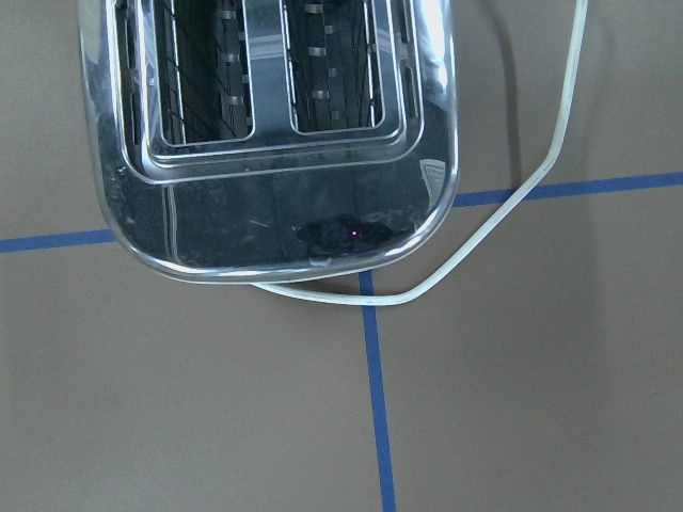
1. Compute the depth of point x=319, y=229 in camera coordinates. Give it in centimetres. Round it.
20 cm
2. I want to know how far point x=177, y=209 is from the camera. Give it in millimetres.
201 mm
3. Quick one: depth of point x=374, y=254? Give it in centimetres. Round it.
20 cm
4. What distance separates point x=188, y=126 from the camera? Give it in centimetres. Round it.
24 cm
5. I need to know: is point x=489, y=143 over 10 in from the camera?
Yes
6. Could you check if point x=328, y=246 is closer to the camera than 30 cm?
Yes
